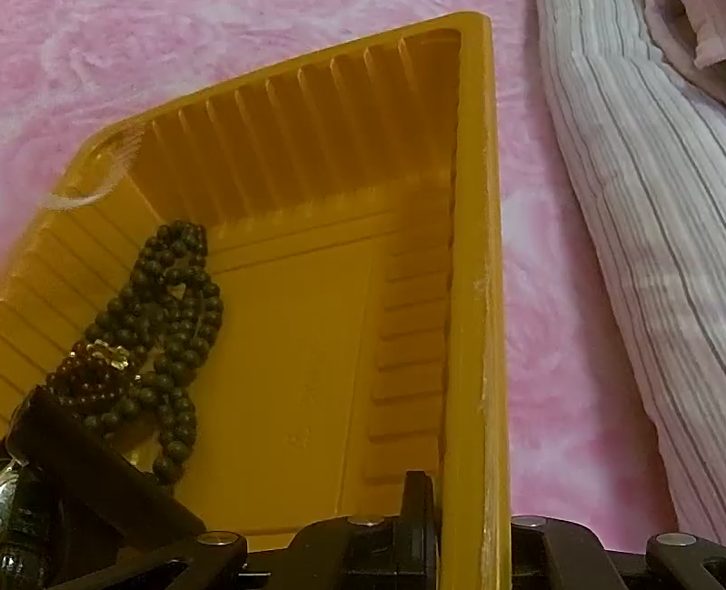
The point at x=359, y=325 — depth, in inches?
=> Roughly 10 in.
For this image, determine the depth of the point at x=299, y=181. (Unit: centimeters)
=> 32 cm from the camera.
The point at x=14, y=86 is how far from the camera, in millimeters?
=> Looks like 417 mm.
